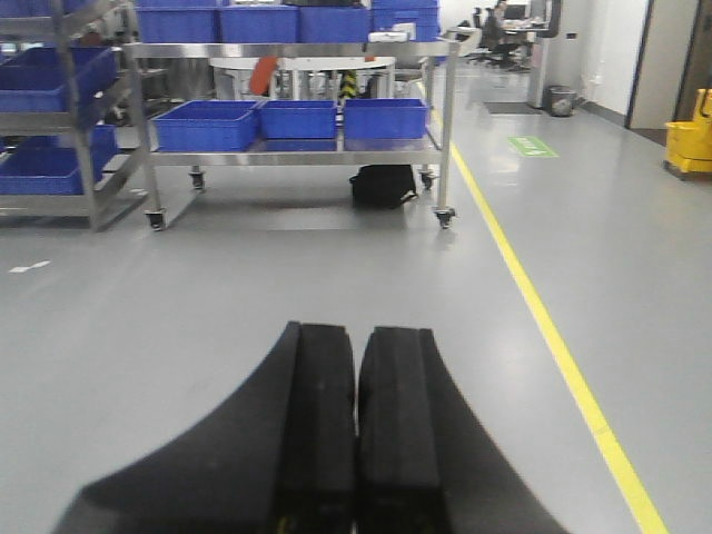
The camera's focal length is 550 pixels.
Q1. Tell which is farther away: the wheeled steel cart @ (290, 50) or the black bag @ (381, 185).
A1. the black bag

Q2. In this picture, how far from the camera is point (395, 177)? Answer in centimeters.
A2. 296.2 cm

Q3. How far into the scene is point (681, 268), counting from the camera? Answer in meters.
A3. 2.240 m

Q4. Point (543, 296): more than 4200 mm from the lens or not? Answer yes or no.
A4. no

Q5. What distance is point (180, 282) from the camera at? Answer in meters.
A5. 2.205 m

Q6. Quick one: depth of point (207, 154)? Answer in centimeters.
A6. 261.3 cm

